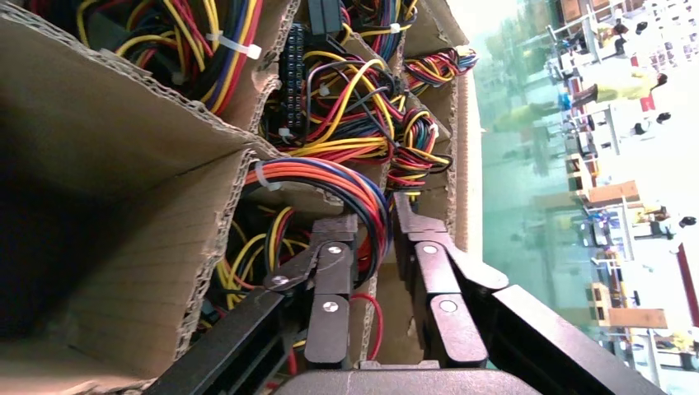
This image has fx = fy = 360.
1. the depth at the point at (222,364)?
7.3 cm
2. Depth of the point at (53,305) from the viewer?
18.9 cm
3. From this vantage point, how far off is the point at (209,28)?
15.1 cm
